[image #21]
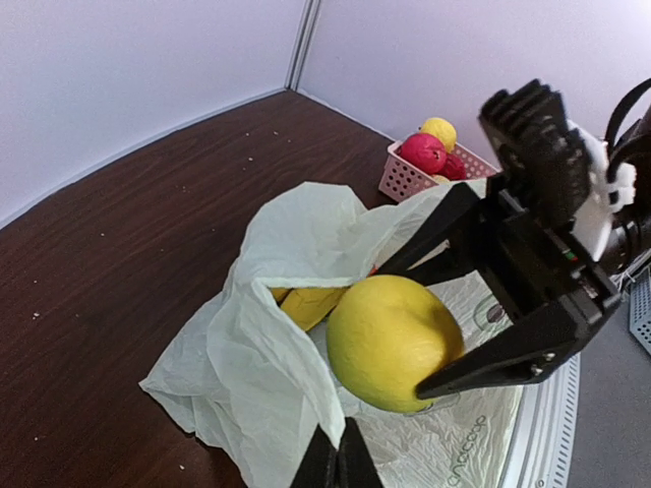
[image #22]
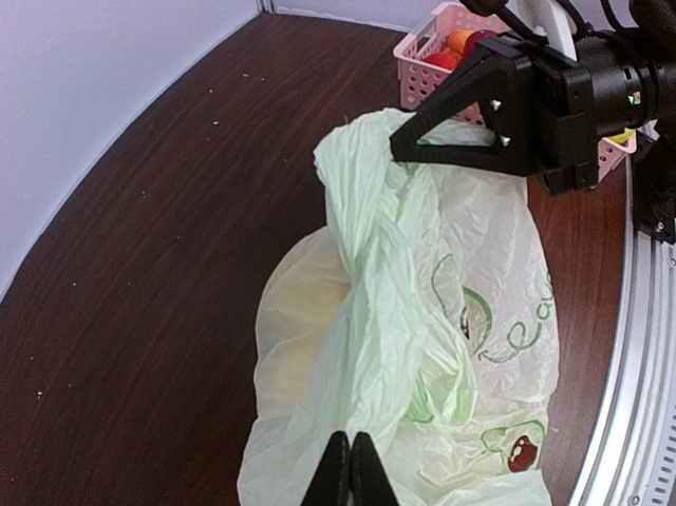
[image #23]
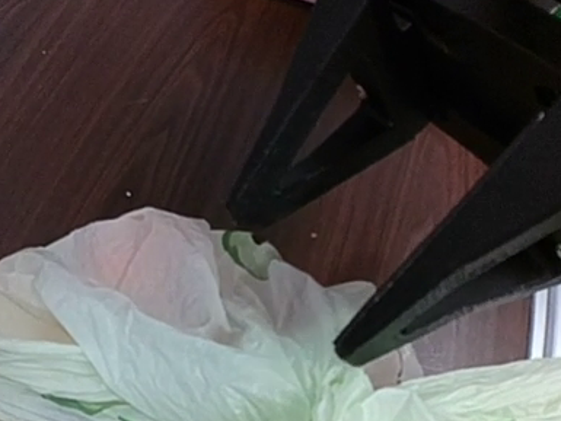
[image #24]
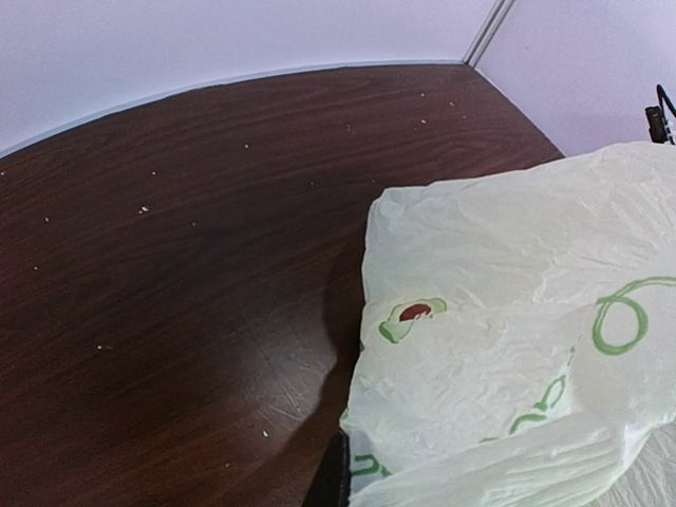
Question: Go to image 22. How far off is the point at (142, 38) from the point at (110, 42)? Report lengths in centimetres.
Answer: distance from the point at (110, 42) to the point at (142, 38) is roughly 6.0 centimeters

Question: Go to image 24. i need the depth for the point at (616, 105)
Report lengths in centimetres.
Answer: From where the picture was taken, the point at (616, 105) is about 53.5 centimeters away.

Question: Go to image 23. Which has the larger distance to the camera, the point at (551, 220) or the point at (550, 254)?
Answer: Depth comparison of the point at (551, 220) and the point at (550, 254): the farther is the point at (550, 254).

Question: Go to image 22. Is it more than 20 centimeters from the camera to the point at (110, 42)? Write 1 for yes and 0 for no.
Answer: 1

